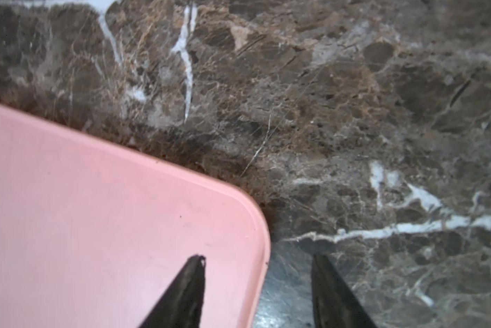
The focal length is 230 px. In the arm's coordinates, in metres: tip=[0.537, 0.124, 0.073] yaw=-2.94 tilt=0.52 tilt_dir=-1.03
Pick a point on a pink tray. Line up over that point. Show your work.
Pink tray: at (66, 224)
Going straight down, the gripper lands at: (270, 220)
Gap right in the picture ~ -0.147 m
Gap up in the picture ~ -0.009 m
Picture right, in the arm's axes = (cos(yaw), sin(yaw)) = (cos(-2.94), sin(-2.94)) = (-0.980, -0.200)
Picture up, in the arm's axes = (-sin(yaw), cos(yaw)) = (0.200, -0.980)
Move = gap right * picture right + gap up * picture up = -0.147 * (-0.980, -0.200) + (-0.009) * (0.200, -0.980) = (0.142, 0.038) m
New position = tip + move = (0.537, 0.124) + (0.142, 0.038) = (0.679, 0.162) m
Length of the move = sqrt(0.142**2 + 0.038**2) = 0.147 m
Lined up before the move (within 0.02 m)? 0.147 >= 0.02, so no
